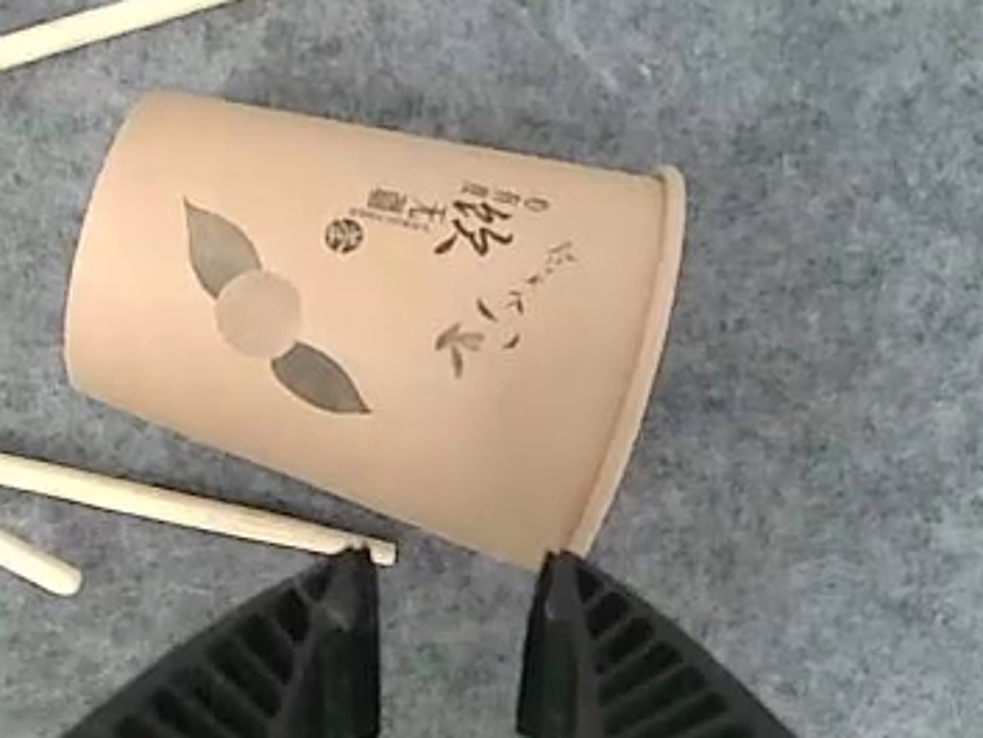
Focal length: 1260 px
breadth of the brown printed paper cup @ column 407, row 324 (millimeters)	56
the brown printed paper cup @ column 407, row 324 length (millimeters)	89
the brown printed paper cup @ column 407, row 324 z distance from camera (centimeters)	17.9
